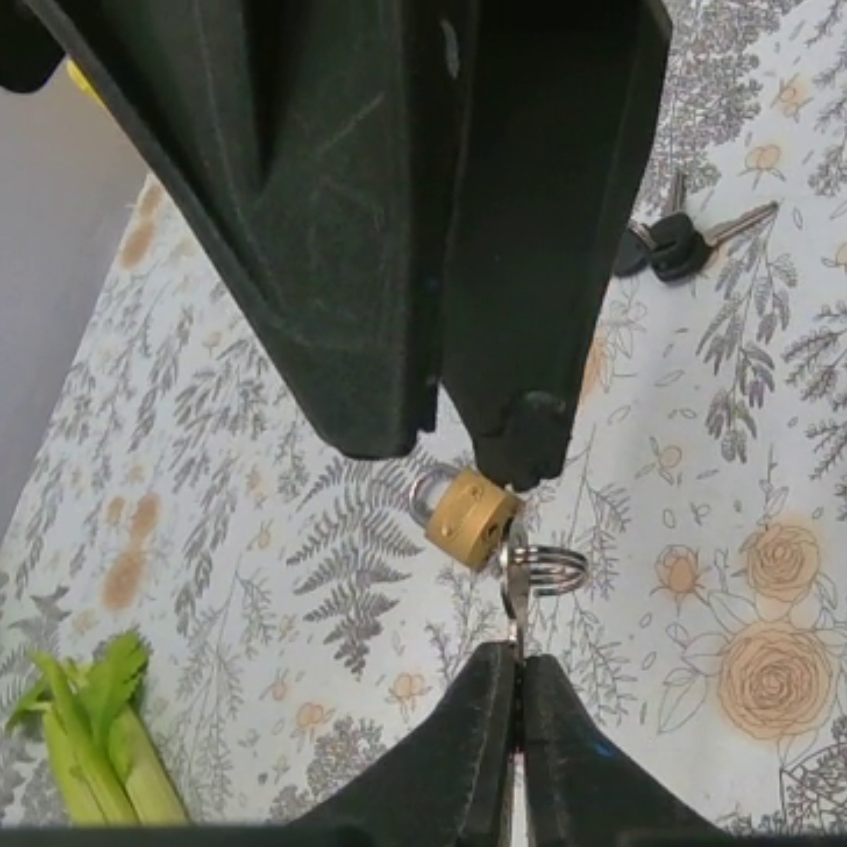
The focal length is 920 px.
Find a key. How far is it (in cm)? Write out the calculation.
Pixel: (682, 250)
Edge pixels: (649, 262), (768, 203)
Size in the image = sqrt((768 - 649)^2 + (262 - 203)^2) = 133 px
Physical size: about 5.2 cm
Depth = focal length * physical size / size in the image = 920 * 5.2 / 133 = 36.0 cm
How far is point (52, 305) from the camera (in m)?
0.70
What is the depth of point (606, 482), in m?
0.37
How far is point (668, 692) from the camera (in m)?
0.32
